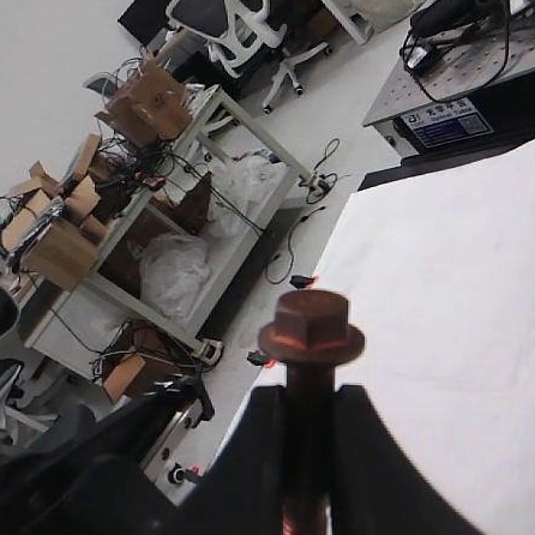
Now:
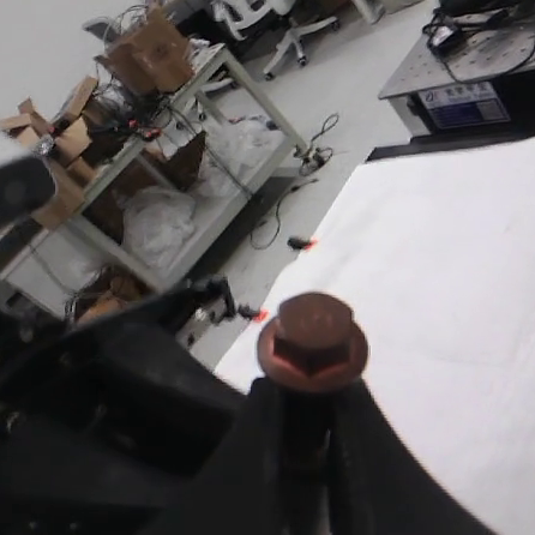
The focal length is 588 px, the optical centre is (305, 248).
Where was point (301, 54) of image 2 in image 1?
[297, 83]
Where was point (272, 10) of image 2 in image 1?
[264, 44]
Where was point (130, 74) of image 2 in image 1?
[131, 127]
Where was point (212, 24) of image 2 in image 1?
[209, 65]
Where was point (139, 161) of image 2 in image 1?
[149, 210]
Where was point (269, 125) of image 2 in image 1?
[271, 158]
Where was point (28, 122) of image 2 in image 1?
[38, 186]
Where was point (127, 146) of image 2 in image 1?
[135, 198]
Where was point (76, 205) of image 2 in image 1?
[91, 263]
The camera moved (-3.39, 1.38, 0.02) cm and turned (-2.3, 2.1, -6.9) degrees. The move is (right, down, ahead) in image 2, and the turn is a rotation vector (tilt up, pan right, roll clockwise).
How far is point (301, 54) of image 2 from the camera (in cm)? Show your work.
In image 1: (297, 83)
Lens distortion: small
Corrected for the turn = (297, 83) rotated by (2.3, -2.1, 6.9) degrees = (297, 56)
Shift in x = 297 − 301 = -4 px, too small to triangulate
Depth by eye ≈ 413.2 cm
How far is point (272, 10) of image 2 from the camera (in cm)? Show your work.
In image 1: (264, 44)
Lens distortion: small
Corrected for the turn = (264, 44) rotated by (2.3, -2.1, 6.9) degrees = (268, 12)
Shift in x = 268 − 272 = -4 px, too small to triangulate
Depth by eye ≈ 419.7 cm
